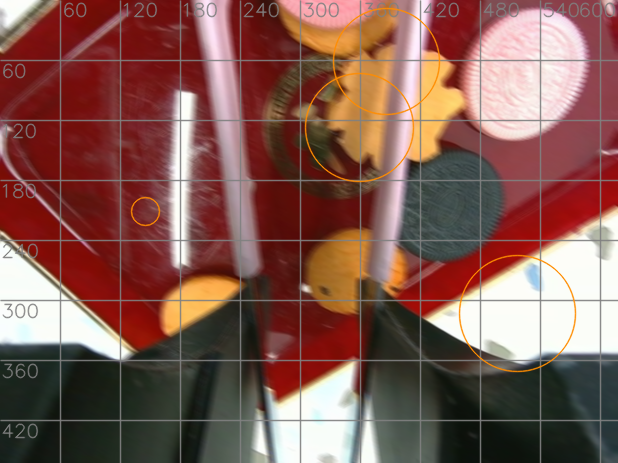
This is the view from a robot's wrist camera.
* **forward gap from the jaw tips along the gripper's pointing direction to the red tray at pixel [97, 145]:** 0.04 m
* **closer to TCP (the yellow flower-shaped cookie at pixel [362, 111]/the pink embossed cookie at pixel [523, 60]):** the yellow flower-shaped cookie
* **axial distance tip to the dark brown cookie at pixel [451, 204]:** 0.02 m
